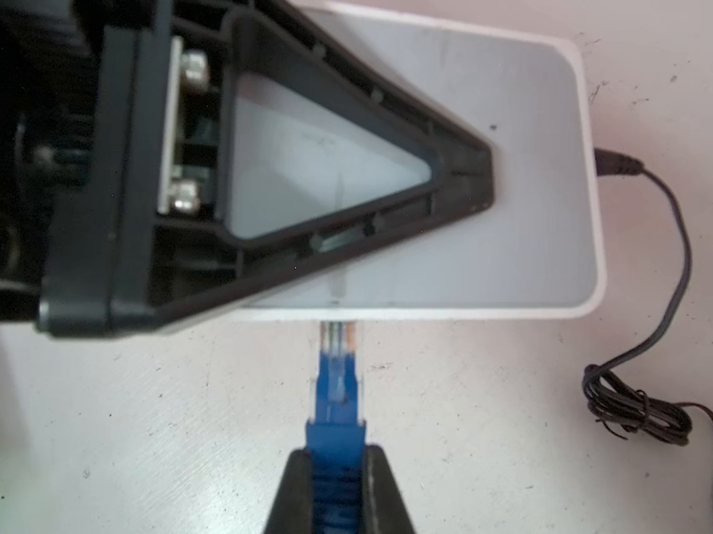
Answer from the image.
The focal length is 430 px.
The distance of the spot at (x=190, y=61) from the plug at pixel (x=339, y=370) is about 6.6cm.
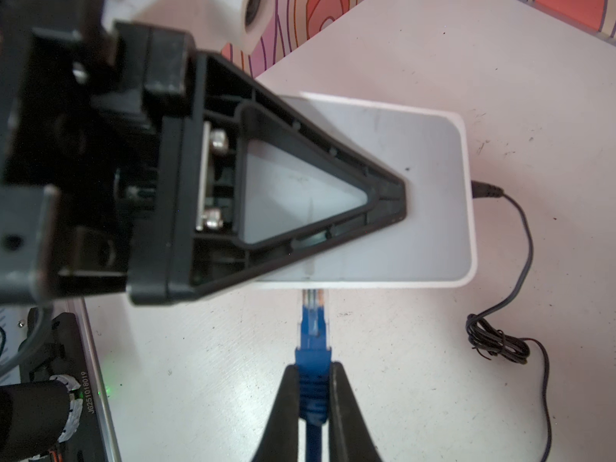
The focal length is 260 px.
The distance of the spot at (x=486, y=309) from the white switch at pixel (x=437, y=193) is about 19.7cm.
